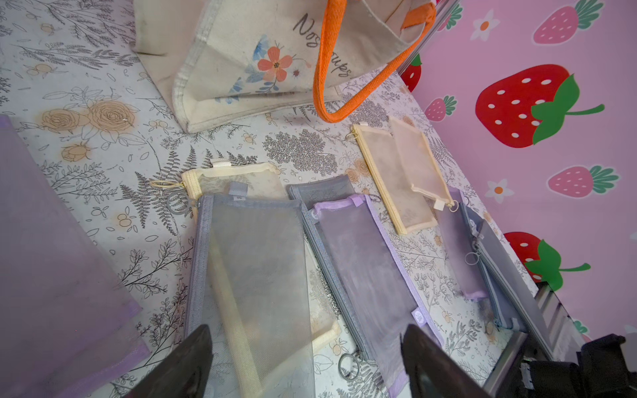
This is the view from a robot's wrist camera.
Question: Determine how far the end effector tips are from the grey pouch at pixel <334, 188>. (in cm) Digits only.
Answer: 28.5

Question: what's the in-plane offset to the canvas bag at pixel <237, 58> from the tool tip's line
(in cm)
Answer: left by 8.0, then up by 11.3

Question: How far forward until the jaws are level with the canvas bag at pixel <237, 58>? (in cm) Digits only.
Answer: 22.3

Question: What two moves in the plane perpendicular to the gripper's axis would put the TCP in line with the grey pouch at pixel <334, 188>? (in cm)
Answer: right by 3.9, then down by 5.3

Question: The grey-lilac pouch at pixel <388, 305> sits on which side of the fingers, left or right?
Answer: right

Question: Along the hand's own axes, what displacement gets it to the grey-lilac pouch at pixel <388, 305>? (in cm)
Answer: right by 10.5, then down by 16.3, then forward by 15.2

